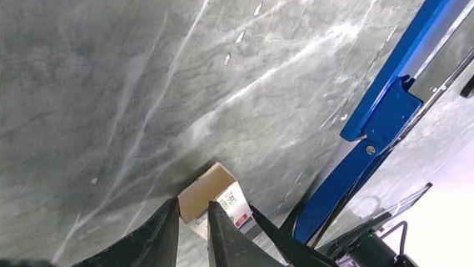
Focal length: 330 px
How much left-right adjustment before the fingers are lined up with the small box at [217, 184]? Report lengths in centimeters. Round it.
1 right

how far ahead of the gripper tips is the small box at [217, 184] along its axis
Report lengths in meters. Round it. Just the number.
0.01

